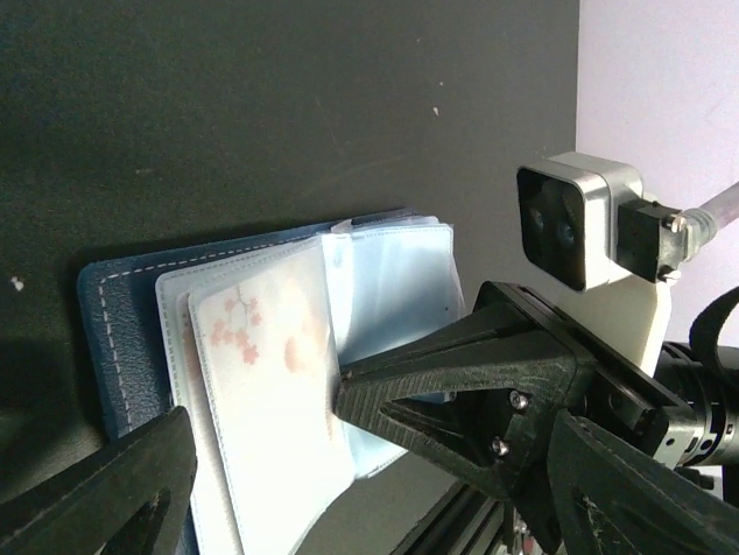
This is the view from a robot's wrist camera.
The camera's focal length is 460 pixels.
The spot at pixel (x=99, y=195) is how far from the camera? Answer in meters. about 0.098 meters
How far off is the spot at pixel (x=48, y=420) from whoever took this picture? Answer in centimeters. about 9.1 centimeters
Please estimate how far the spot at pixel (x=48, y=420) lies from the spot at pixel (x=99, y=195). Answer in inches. about 1.9 inches
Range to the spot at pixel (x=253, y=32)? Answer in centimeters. about 13.4 centimeters
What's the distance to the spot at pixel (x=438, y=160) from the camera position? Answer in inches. about 9.8 inches
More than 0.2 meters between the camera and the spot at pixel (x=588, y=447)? no
